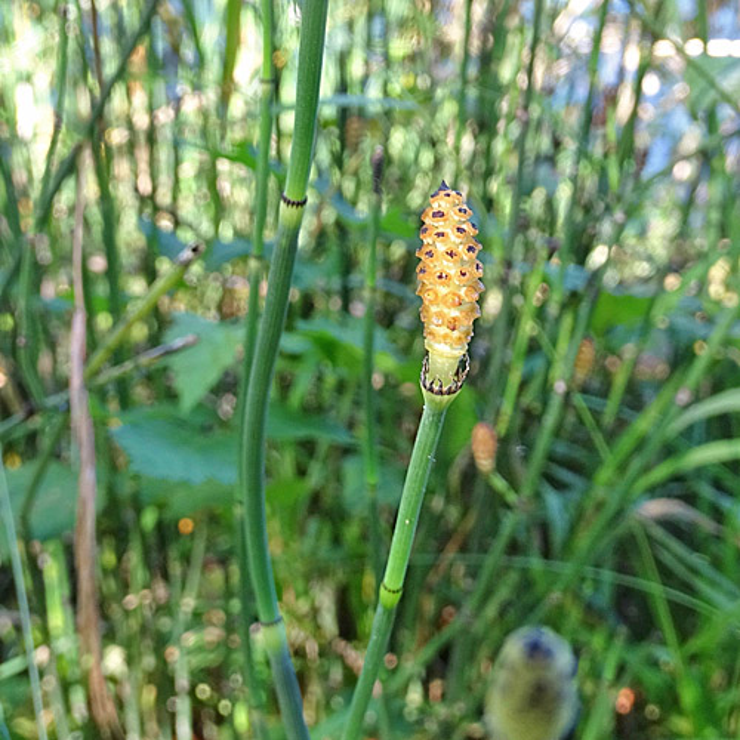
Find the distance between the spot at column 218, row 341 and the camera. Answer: 0.286 meters or so.
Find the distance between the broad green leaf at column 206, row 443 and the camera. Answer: 0.287 meters or so.
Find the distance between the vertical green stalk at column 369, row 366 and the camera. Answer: 0.243 meters or so.
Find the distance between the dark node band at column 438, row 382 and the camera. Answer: 0.156 meters or so.
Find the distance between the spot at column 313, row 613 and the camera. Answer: 0.359 meters or so.
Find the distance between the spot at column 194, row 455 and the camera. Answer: 0.279 meters or so.
